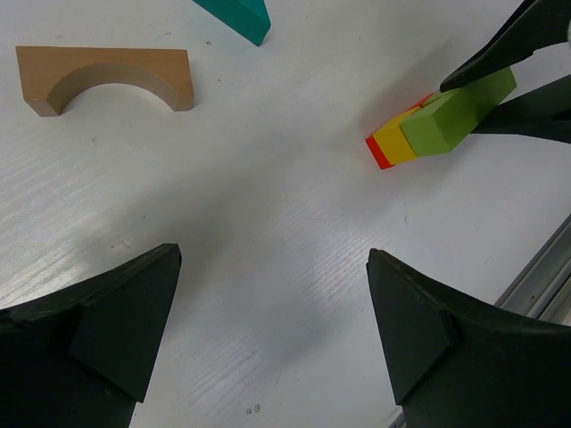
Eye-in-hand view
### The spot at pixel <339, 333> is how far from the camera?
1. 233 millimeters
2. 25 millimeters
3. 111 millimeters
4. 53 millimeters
1

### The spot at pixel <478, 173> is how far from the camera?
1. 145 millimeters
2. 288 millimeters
2

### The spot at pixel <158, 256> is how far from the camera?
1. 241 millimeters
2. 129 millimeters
2

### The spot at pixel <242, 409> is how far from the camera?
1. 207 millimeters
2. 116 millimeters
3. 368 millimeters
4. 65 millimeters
1

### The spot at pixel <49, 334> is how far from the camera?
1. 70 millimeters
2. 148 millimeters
1

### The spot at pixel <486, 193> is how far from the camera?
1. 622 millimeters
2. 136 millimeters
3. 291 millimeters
3

